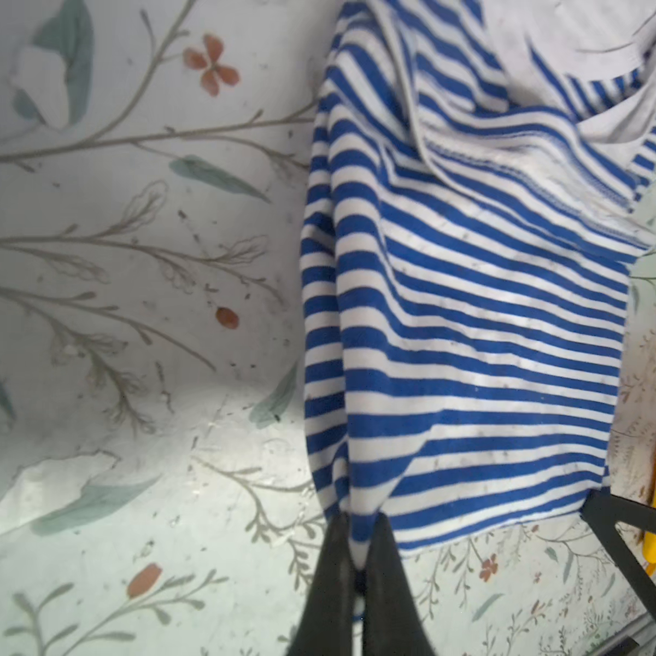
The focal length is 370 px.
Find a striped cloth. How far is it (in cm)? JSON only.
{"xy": [474, 242], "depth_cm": 15.0}
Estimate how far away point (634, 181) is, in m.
0.21
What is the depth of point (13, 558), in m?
0.10
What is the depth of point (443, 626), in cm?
20.3
